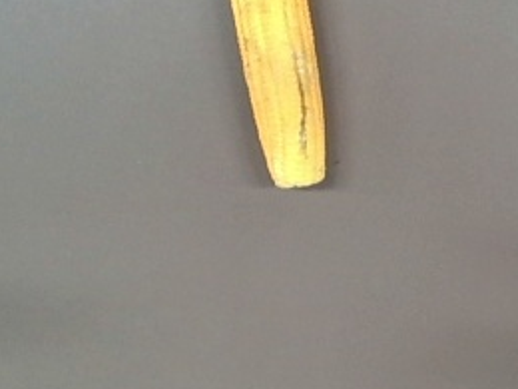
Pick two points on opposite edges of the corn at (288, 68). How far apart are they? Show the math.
Real size ≈ 4.8 cm
Opposite edges: (244, 76), (317, 64)
Apparent size = √((317 − 244)² + (76 − 64)²) = 74 px
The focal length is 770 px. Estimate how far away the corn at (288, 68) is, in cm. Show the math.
Depth = focal length × real size ÷ apparent size = 770 × 4.8 ÷ 74 = 49.9 cm
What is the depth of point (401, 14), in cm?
53.6
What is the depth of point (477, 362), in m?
0.59
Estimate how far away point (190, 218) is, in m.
0.57
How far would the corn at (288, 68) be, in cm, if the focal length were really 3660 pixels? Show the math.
Depth = focal length × real size ÷ apparent size = 3660 × 4.8 ÷ 74 = 237.4 cm
